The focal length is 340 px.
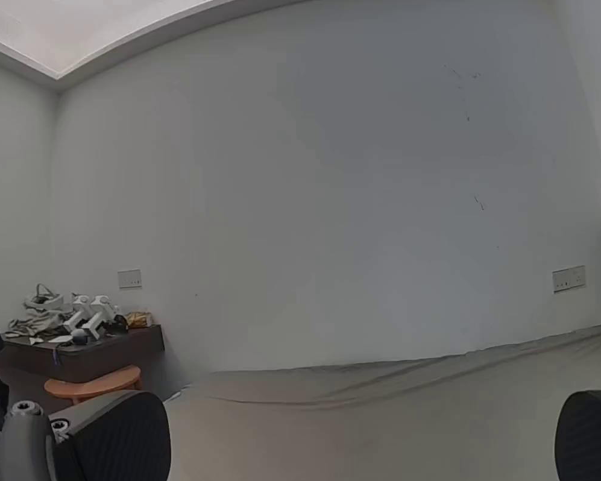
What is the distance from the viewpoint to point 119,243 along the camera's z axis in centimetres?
180.3

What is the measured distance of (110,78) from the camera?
6.207 feet

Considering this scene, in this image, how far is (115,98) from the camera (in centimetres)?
186.4

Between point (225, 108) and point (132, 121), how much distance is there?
634 mm

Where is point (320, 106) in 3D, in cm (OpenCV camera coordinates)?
(8.1, -61.9, 151.1)

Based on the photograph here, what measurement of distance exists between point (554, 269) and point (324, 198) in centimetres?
109.2

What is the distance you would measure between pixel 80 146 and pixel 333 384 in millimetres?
2067

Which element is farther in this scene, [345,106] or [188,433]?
[345,106]

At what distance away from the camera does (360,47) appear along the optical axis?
4.819ft

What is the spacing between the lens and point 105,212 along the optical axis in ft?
6.033

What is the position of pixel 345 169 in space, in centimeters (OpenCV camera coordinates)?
(19.2, -31.5, 147.4)

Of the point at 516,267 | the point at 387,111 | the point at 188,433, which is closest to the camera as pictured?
the point at 188,433

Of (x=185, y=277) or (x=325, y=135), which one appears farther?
(x=185, y=277)

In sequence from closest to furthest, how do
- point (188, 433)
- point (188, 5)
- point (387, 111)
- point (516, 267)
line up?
point (188, 433) → point (516, 267) → point (387, 111) → point (188, 5)

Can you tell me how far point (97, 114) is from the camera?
1.900 metres

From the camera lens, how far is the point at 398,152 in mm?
1414

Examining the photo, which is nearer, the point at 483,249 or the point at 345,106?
the point at 483,249

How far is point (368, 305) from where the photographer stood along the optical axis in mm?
1434

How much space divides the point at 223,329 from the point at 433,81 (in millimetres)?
1535

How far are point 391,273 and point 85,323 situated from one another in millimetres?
1400

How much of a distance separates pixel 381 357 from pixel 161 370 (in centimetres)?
117.7

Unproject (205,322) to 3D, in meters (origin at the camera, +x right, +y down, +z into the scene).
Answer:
(-0.475, 0.400, 1.642)

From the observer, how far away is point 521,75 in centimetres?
125.9
